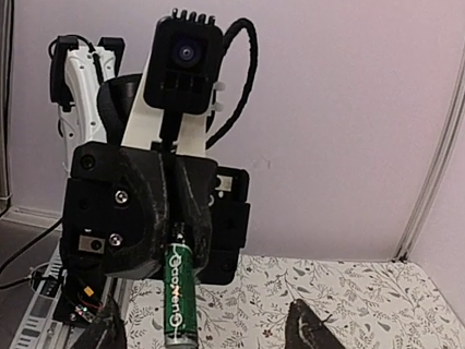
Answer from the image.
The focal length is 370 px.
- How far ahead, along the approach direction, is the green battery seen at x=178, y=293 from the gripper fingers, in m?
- 0.012 meters
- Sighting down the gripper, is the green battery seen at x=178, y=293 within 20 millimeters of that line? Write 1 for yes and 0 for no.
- 1
